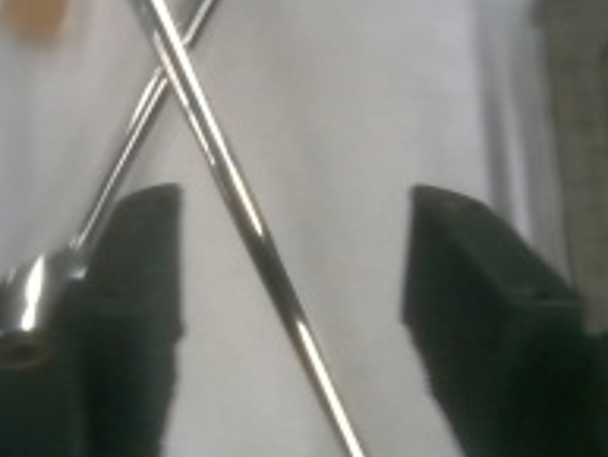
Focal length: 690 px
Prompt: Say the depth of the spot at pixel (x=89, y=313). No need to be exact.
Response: Around 0.07m.

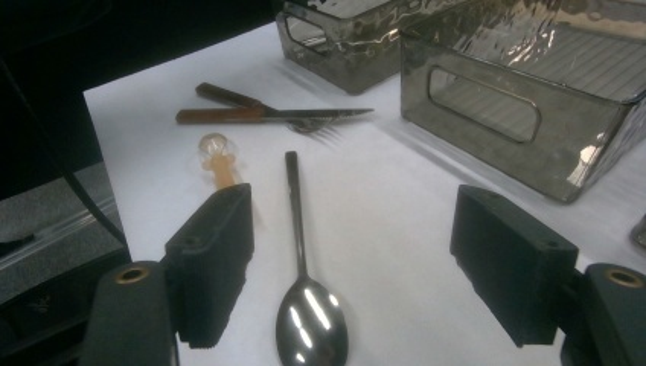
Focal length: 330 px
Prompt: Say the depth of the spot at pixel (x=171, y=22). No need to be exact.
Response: Around 1.08m.

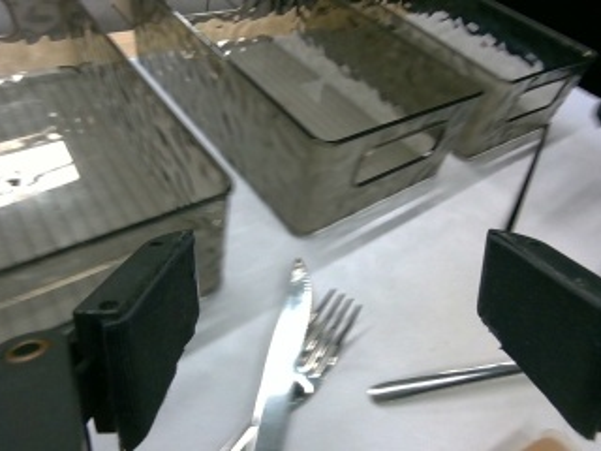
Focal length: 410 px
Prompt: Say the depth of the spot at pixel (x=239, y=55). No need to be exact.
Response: Around 0.41m.

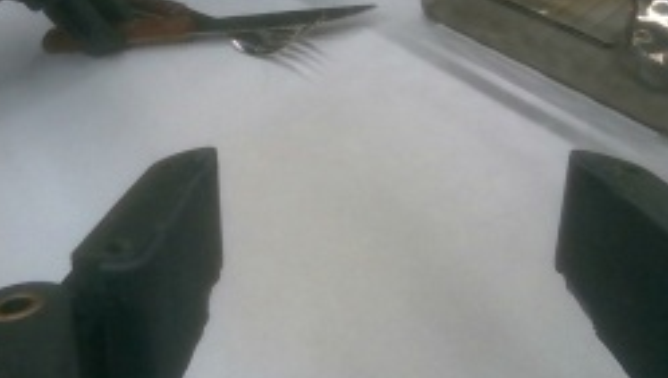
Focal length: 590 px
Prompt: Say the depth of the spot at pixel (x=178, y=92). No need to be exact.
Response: Around 0.30m.

